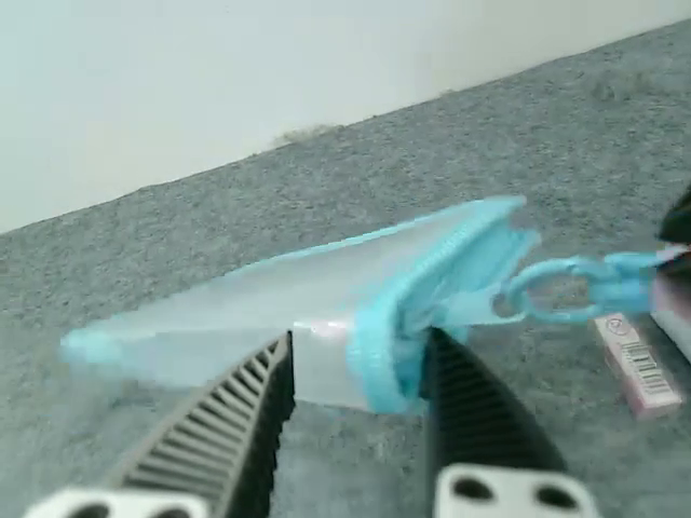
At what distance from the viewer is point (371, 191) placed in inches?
12.96

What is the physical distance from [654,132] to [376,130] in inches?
7.17

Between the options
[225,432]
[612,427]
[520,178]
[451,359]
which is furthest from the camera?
[520,178]

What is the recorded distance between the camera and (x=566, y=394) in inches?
8.73

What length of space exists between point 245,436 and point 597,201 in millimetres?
263

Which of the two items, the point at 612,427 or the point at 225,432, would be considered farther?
the point at 612,427

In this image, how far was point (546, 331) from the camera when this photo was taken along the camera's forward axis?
0.792 feet

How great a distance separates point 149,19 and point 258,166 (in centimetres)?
13.2

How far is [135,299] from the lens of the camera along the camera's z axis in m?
0.32

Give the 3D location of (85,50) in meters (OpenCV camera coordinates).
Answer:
(-0.189, -0.157, 0.358)

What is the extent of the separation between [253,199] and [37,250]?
173 millimetres

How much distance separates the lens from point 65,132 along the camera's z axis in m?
0.39

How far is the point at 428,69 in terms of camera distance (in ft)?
1.33

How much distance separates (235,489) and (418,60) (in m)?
0.40

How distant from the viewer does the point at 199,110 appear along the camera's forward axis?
1.320 feet

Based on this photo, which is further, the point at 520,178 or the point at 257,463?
the point at 520,178

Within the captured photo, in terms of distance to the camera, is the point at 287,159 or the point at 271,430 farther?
the point at 287,159

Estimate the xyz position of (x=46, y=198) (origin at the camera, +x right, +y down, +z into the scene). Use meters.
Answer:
(-0.249, -0.056, 0.410)

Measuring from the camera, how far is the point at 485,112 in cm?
35.1

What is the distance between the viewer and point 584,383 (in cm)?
22.3

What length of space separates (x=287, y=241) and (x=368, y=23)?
219 millimetres

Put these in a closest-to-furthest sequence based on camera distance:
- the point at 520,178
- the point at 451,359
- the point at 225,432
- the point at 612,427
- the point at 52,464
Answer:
1. the point at 225,432
2. the point at 451,359
3. the point at 612,427
4. the point at 52,464
5. the point at 520,178

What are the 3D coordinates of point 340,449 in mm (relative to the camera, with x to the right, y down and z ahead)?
(-2, 87, 229)
